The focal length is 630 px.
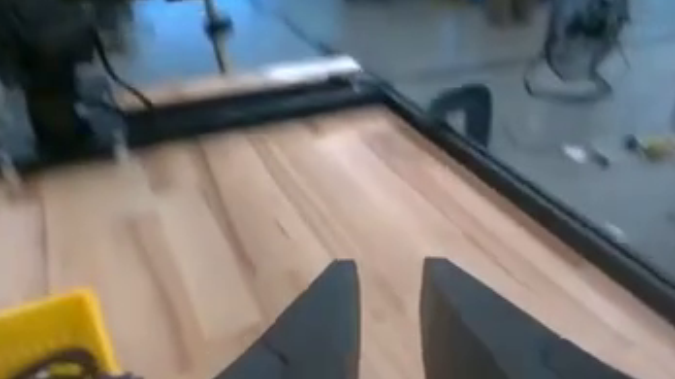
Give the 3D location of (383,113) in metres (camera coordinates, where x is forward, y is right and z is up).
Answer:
(0.743, 0.054, 0.089)

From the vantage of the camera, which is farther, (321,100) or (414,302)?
(321,100)

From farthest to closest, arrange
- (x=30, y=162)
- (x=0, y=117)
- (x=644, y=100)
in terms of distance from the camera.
(x=644, y=100) → (x=0, y=117) → (x=30, y=162)

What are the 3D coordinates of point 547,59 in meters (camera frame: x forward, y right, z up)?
(3.175, 1.065, 0.659)

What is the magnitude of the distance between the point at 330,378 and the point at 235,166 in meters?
0.577

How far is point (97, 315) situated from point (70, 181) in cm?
31.2

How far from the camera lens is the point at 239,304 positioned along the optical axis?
45.0 centimetres

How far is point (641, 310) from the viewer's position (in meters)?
0.444

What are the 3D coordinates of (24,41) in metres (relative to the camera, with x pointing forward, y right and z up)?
(0.563, -0.284, 0.134)

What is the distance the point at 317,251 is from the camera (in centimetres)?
50.4

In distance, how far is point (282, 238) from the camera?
0.521 m

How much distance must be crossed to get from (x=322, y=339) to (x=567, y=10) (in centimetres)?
332.0

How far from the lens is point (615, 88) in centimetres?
320.1

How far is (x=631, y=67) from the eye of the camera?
3484 mm

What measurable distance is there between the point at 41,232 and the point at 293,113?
1.008 feet

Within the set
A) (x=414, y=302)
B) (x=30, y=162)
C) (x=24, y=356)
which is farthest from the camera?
(x=30, y=162)

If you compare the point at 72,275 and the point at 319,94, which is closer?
the point at 72,275

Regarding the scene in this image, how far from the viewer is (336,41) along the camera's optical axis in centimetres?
391.1

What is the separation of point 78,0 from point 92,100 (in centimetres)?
33.4

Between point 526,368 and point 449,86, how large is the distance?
3293mm

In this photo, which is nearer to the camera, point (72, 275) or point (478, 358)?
point (478, 358)

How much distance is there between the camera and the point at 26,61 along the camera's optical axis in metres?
0.584

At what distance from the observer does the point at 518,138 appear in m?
2.694
